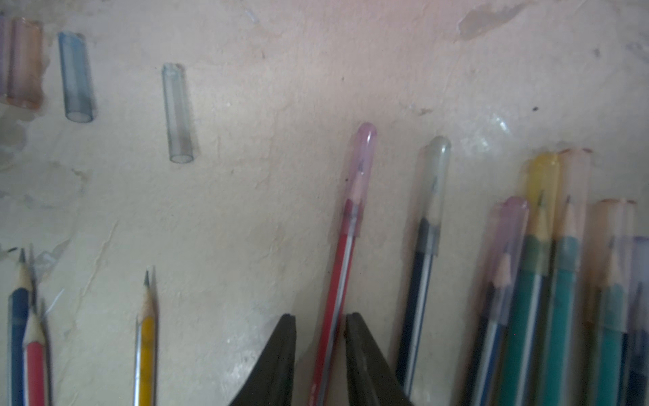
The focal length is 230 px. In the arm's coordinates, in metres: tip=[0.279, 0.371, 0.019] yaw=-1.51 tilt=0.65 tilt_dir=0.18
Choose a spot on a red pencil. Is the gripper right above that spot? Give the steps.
Red pencil: at (338, 280)
Where the gripper would land: (322, 330)
Gap right in the picture ≈ 0.007 m
Gap up in the picture ≈ 0.019 m
Picture right, in the arm's axes = (cos(yaw), sin(yaw)) = (cos(-1.51), sin(-1.51)) = (0.061, -0.998)
Picture up, in the arm's axes = (-sin(yaw), cos(yaw)) = (0.998, 0.061)
Move = gap right · picture right + gap up · picture up = 0.007 · (0.061, -0.998) + 0.019 · (0.998, 0.061) = (0.019, -0.006) m
New position = tip + move = (0.279, 0.371) + (0.019, -0.006) = (0.298, 0.365) m
Distance to move = √(0.019² + (-0.006)²) = 0.01992 m
Lined up (within 0.02 m)? 0.01992 < 0.02, so yes
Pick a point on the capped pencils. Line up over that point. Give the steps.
Capped pencils: at (562, 280)
Where the gripper would land: (322, 330)
Gap right in the picture ≈ 0.094 m
Gap up in the picture ≈ 0.021 m
Picture right, in the arm's axes = (cos(yaw), sin(yaw)) = (cos(-1.51), sin(-1.51)) = (0.061, -0.998)
Picture up, in the arm's axes = (-sin(yaw), cos(yaw)) = (0.998, 0.061)
Move = gap right · picture right + gap up · picture up = 0.094 · (0.061, -0.998) + 0.021 · (0.998, 0.061) = (0.027, -0.093) m
New position = tip + move = (0.279, 0.371) + (0.027, -0.093) = (0.306, 0.278) m
Distance to move = √(0.027² + (-0.093)²) = 0.097 m
Lined up before moving (within 0.02 m)? 0.097 ≥ 0.02, so no
